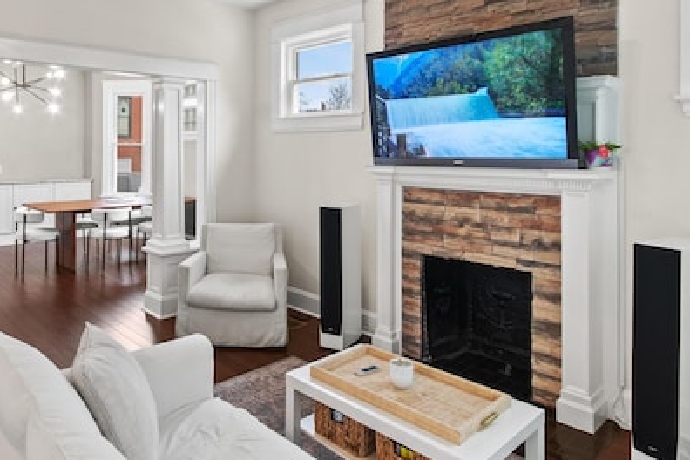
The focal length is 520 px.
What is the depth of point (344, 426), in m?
2.249
